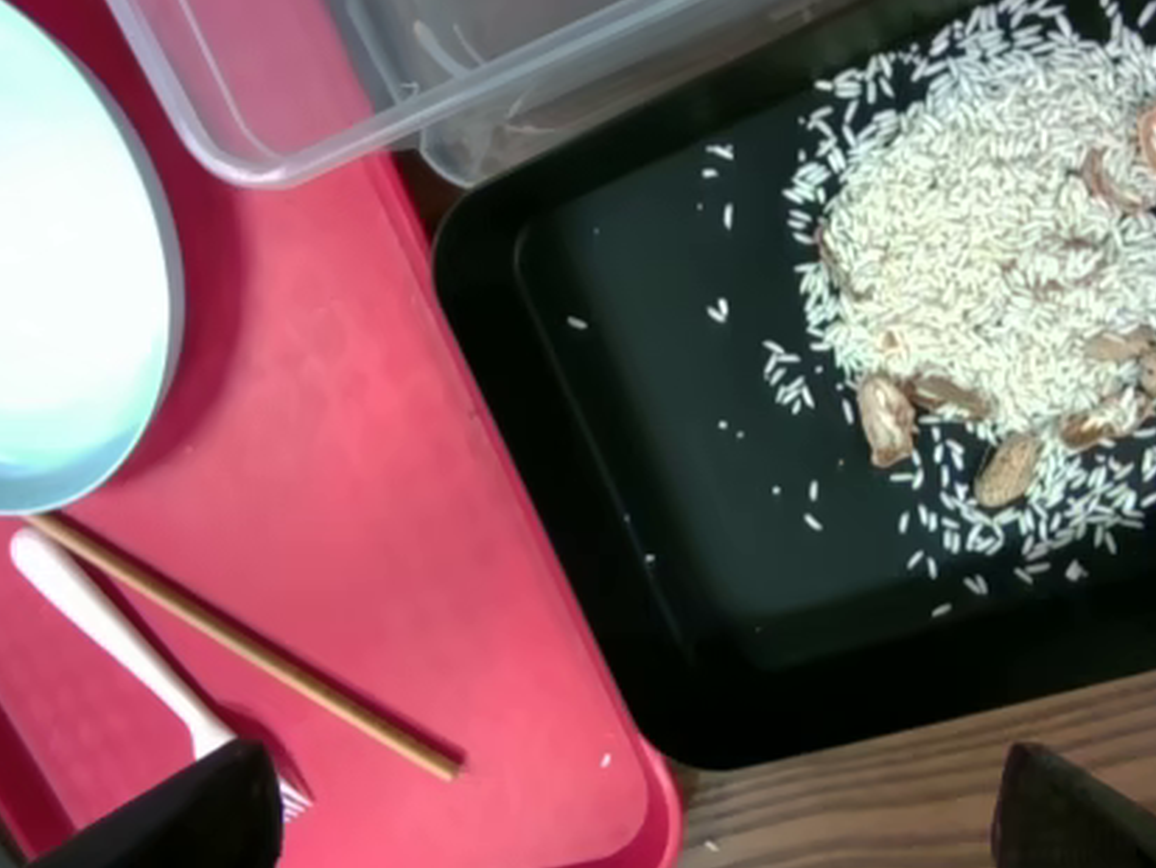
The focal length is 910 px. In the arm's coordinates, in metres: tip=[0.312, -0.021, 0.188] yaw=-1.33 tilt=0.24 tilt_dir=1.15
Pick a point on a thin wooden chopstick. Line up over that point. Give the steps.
Thin wooden chopstick: at (130, 575)
Going straight down, the gripper lands at: (759, 395)
Gap right in the picture ≈ -0.236 m
Gap up in the picture ≈ -0.083 m
Picture right, in the arm's axes = (cos(yaw), sin(yaw)) = (cos(-1.33), sin(-1.33)) = (0.238, -0.971)
Picture up, in the arm's axes = (-sin(yaw), cos(yaw)) = (0.971, 0.238)
Move = gap right × picture right + gap up × picture up = -0.236 × (0.238, -0.971) + (-0.083) × (0.971, 0.238) = (-0.137, 0.209) m
Target = tip + move = (0.312, -0.021) + (-0.137, 0.209) = (0.175, 0.188) m
Length of the move = √((-0.137)² + 0.209²) = 0.250 m
Lined up to begin with (within 0.02 m)? 0.250 ≥ 0.02, so no
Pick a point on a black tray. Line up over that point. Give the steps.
Black tray: at (785, 653)
Going straight down, the gripper lands at: (759, 395)
Gap right in the picture ≈ 0.012 m
Gap up in the picture ≈ -0.088 m
Picture right, in the arm's axes = (cos(yaw), sin(yaw)) = (cos(-1.33), sin(-1.33)) = (0.238, -0.971)
Picture up, in the arm's axes = (-sin(yaw), cos(yaw)) = (0.971, 0.238)
Move = gap right × picture right + gap up × picture up = 0.012 × (0.238, -0.971) + (-0.088) × (0.971, 0.238) = (-0.083, -0.033) m
Target = tip + move = (0.312, -0.021) + (-0.083, -0.033) = (0.229, -0.054) m
Length of the move = √((-0.083)² + (-0.033)²) = 0.089 m
Lined up to begin with (within 0.02 m)? 0.089 ≥ 0.02, so no
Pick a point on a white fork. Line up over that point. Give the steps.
White fork: at (57, 575)
Going straight down, the gripper lands at: (759, 395)
Gap right in the picture ≈ -0.266 m
Gap up in the picture ≈ -0.084 m
Picture right, in the arm's axes = (cos(yaw), sin(yaw)) = (cos(-1.33), sin(-1.33)) = (0.238, -0.971)
Picture up, in the arm's axes = (-sin(yaw), cos(yaw)) = (0.971, 0.238)
Move = gap right × picture right + gap up × picture up = -0.266 × (0.238, -0.971) + (-0.084) × (0.971, 0.238) = (-0.145, 0.238) m
Target = tip + move = (0.312, -0.021) + (-0.145, 0.238) = (0.167, 0.217) m
Length of the move = √((-0.145)² + 0.238²) = 0.279 m
Lined up to begin with (within 0.02 m)? 0.279 ≥ 0.02, so no
